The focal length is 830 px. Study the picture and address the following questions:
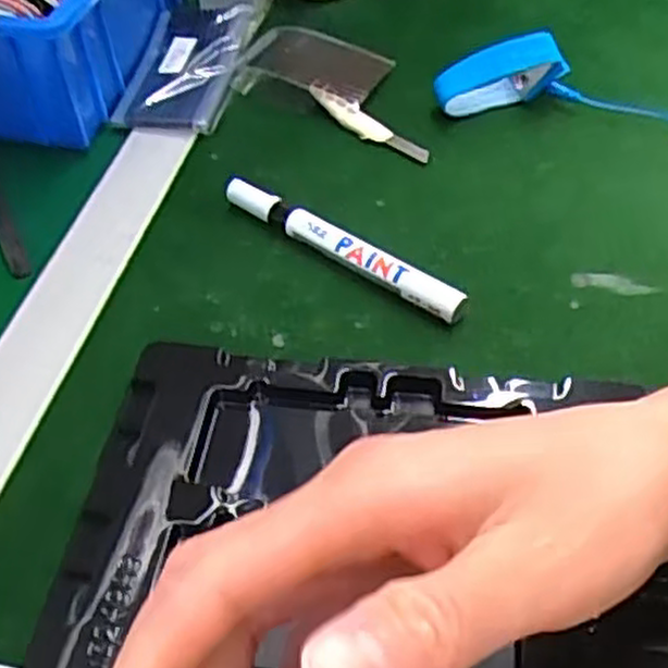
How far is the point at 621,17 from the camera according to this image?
21.22 inches

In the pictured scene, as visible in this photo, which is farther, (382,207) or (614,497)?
(382,207)

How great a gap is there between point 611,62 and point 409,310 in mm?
251

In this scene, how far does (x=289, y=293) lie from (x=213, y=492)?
120 mm

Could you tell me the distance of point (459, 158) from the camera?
459 mm

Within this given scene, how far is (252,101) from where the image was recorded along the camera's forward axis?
49.2 cm

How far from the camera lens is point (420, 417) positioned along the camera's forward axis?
1.148 ft

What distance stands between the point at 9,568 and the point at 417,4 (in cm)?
43.1

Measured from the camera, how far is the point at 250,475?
346 mm

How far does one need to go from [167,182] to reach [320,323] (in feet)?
0.441

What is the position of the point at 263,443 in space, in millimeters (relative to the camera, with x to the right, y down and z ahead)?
(-29, 46, 348)

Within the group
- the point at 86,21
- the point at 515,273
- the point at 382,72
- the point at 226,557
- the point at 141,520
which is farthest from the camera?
the point at 382,72

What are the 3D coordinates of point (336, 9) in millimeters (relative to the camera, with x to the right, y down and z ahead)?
(2, -213, 544)

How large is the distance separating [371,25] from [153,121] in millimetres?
156

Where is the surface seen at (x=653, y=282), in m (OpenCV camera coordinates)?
(0.152, -0.025, 0.397)

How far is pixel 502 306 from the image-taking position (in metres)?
0.394

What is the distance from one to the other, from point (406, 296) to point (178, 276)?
11.3cm

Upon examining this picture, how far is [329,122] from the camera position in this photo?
0.483 meters

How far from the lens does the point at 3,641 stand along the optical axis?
0.304 metres

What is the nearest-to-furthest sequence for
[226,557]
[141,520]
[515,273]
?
[226,557]
[141,520]
[515,273]

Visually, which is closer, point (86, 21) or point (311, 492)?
point (311, 492)

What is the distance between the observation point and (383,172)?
1.496 feet

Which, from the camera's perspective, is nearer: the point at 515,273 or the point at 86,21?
the point at 515,273
